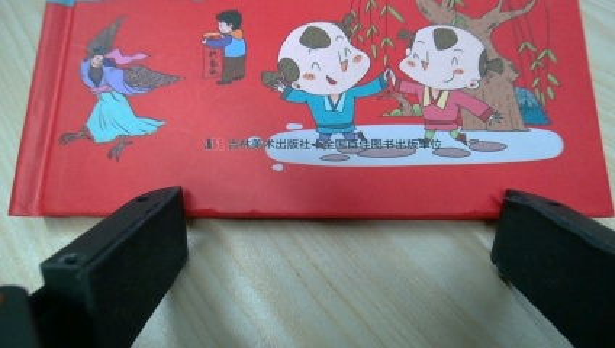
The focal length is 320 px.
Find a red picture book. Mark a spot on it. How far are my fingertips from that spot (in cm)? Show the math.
Where the fingertips would meet: at (332, 192), depth ≈ 11.2 cm
Red picture book: at (366, 109), depth ≈ 9.4 cm
Forward = object depth - fingertip depth = 9.4 - 11.2 = -1.8 cm
Right of the fingertips ≈ 0.9 cm
Down from the fingertips ≈ -2.6 cm
Distance = sqrt(forward^2 + right^2 + down^2) = sqrt((-1.8)^2 + 0.9^2 + (-2.6)^2) = 3.3 cm
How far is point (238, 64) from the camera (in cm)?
10.0
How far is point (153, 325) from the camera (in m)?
0.09
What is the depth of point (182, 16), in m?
0.11
